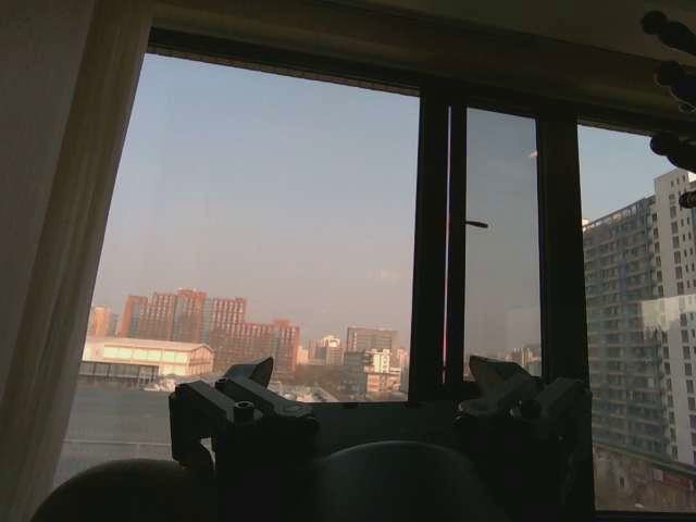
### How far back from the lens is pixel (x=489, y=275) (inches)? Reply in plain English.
Pixel (x=489, y=275) is at a depth of 52 in.

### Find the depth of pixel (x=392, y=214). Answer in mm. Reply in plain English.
Relative to the camera, pixel (x=392, y=214) sits at a depth of 1303 mm.

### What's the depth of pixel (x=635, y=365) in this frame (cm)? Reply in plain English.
Seen from the camera, pixel (x=635, y=365) lies at a depth of 133 cm.

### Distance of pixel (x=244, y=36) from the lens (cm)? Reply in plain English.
From the viewpoint of this photo, pixel (x=244, y=36) is 131 cm away.

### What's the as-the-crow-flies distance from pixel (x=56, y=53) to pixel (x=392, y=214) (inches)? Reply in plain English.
A string stretched from pixel (x=56, y=53) to pixel (x=392, y=214) would measure 34 in.

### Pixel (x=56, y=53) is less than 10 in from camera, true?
No

